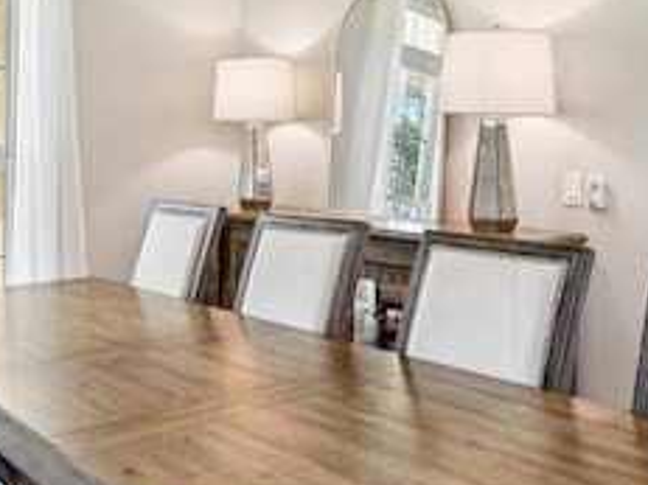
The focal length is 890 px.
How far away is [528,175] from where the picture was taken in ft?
11.3

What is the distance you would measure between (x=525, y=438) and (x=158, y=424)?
638 mm

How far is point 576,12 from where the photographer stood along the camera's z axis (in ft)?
10.7

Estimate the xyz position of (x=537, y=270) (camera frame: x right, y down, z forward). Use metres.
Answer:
(0.48, 0.05, 2.12)

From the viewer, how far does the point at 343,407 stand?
5.80 feet

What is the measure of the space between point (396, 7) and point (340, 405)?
2.45 meters

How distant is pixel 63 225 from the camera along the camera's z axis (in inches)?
148

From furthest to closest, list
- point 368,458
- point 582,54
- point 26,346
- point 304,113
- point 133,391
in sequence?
point 304,113 > point 582,54 > point 26,346 > point 133,391 > point 368,458

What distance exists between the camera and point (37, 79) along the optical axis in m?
3.66

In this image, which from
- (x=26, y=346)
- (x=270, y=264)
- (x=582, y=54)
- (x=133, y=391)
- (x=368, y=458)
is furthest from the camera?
(x=582, y=54)

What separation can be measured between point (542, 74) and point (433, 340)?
133 cm

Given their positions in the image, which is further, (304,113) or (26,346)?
(304,113)

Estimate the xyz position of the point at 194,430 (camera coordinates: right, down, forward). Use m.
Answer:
(-0.23, 0.33, 1.61)

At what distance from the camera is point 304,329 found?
2529 millimetres

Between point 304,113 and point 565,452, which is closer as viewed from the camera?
point 565,452

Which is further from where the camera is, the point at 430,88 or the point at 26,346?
the point at 430,88

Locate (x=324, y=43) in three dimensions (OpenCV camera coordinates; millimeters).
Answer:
(-4, -954, 4199)

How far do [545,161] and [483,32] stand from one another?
53 centimetres

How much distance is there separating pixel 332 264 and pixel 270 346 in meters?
0.39

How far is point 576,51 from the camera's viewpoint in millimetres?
3270

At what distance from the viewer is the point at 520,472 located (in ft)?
4.80

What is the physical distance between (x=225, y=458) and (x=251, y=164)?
9.21 feet

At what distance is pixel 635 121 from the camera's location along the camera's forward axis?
3.14 meters
